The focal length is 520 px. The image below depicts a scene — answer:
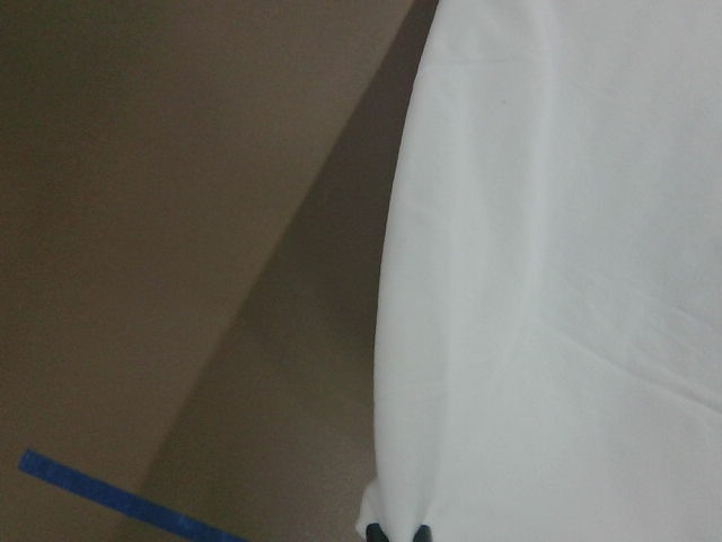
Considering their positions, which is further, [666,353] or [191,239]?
[666,353]

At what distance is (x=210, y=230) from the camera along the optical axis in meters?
0.235

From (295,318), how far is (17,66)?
15.9 cm

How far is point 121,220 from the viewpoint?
0.229m

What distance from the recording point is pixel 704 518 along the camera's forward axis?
0.284m

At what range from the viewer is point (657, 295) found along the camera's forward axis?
0.888 feet

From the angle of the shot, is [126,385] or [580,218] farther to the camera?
[580,218]

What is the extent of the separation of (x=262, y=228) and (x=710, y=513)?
0.284 metres

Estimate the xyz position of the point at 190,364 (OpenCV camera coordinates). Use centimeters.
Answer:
(-7.8, 4.1, 23.8)

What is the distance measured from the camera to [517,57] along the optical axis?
0.252m

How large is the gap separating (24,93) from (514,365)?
0.831 ft

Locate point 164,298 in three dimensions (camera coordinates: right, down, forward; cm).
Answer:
(-8.8, 1.1, 23.4)

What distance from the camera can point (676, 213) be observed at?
0.271m

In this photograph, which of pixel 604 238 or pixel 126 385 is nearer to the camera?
pixel 126 385

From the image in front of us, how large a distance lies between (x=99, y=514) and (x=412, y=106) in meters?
0.235

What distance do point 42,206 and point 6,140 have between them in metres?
0.031

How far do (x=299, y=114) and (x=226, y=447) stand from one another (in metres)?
0.157

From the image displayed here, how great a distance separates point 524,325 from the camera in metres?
0.261

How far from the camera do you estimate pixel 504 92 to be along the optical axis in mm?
251

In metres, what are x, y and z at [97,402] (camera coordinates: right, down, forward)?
(-0.117, 0.057, 0.232)

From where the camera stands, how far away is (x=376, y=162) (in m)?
0.246
